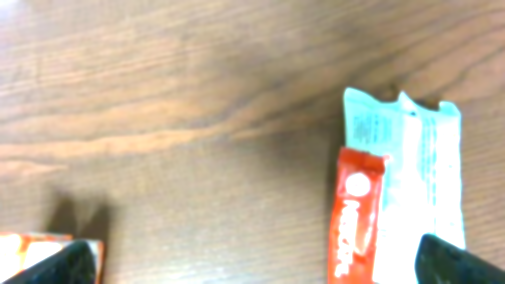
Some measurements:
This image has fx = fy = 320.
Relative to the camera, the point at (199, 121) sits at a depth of 26.0 centimetres.
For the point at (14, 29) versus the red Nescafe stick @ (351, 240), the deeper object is the point at (14, 29).
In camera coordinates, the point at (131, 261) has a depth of 23.6 centimetres.
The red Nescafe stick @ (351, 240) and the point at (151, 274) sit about 14.6 centimetres from each other.
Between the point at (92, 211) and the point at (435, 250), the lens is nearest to the point at (435, 250).
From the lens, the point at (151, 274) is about 23.2 centimetres away.
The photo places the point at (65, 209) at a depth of 25.2 centimetres.
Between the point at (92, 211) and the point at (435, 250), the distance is 24.2 centimetres.
